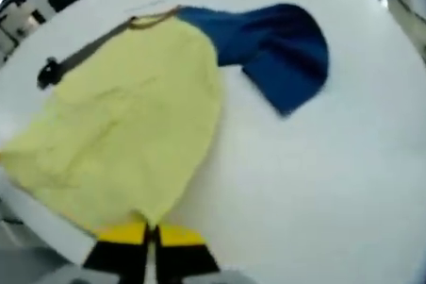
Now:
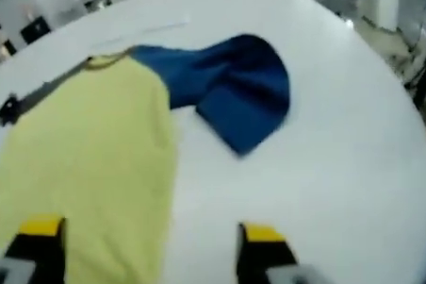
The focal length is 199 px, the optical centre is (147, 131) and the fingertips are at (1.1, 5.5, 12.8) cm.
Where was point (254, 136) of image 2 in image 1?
[296, 99]
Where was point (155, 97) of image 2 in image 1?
[204, 54]
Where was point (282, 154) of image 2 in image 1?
[319, 119]
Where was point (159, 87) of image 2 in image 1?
[207, 45]
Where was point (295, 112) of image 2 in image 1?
[333, 81]
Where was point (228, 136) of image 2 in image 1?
[272, 96]
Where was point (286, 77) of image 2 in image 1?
[325, 47]
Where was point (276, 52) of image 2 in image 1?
[316, 22]
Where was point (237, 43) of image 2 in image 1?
[280, 11]
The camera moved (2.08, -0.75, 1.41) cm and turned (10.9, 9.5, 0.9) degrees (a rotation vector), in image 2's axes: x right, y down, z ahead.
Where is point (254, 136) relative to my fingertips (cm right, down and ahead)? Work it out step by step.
Same point in image 1: (296, 99)
Lens distortion: too large to triangulate
Depth ≈ 18.1 cm
Right of the camera ≈ 10.9 cm
Down from the camera ≈ 0.5 cm
Offset = (right, down, depth) − fingertips = (10.9, 0.5, 18.1) − (1.1, 5.5, 12.8) = (9.8, -5.0, 5.3) cm
Between the fingers? no
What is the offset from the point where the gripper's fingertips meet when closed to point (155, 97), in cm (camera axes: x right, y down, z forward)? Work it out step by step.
Same point in image 1: (204, 54)
Lens distortion: too large to triangulate
Depth ≈ 26.1 cm
Right of the camera = (x − centre x) × depth / focal length = (155 − 147) × 26.1 / 199 = 1.0 cm
Down from the camera = (y − centre y) × depth / focal length = (97 − 131) × 26.1 / 199 = -4.5 cm
Offset = (right, down, depth) − fingertips = (1.0, -4.5, 26.1) − (1.1, 5.5, 12.8) = (-0.1, -10.0, 13.3) cm
Between the fingers? no
